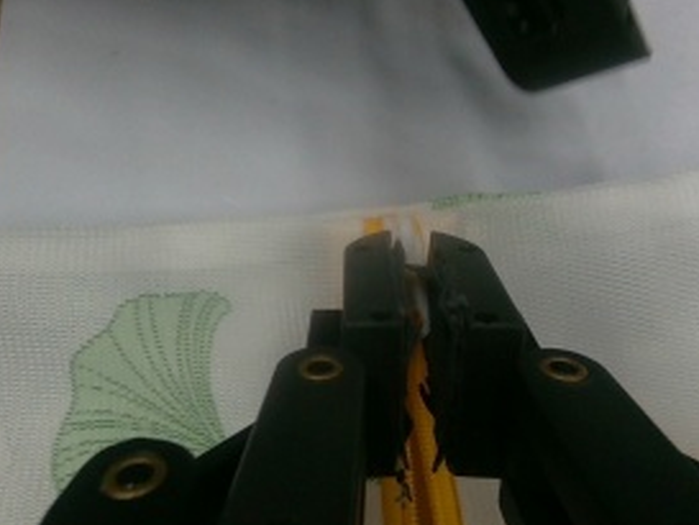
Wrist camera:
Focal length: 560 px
**How far back from the lens is the point at [6, 449] in cm?**
11.0

**Report the depth value at the orange zipper at [413, 498]. (Unit: cm)**
8.3

**How far is the point at [295, 331] from where the picture was taken in cm?**
10.7

